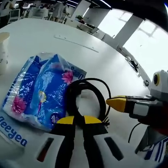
Estimate the true distance between the spot at pixel 79,134 and the blue tissue pack located at 40,92. [centimeters] Tell me briefly.
approx 10 centimeters

Estimate the distance between the camera and the blue tissue pack located at 40,92. [centimeters] Tell me briefly.
10 centimeters.

Would you say the spot at pixel 62,33 sits under 30 centimeters away from the camera?
no

how far is the spot at pixel 82,24 from the spot at pixel 48,87 in real life
[centimeters] Tell me briefly.
It comes to 352 centimeters.

In terms of distance from the camera, does the spot at pixel 39,55 exceed the spot at pixel 82,24?
no

Depth of the spot at pixel 48,87 from the viewer? [centimeters] Tell me briefly.
Depth: 12 centimeters.

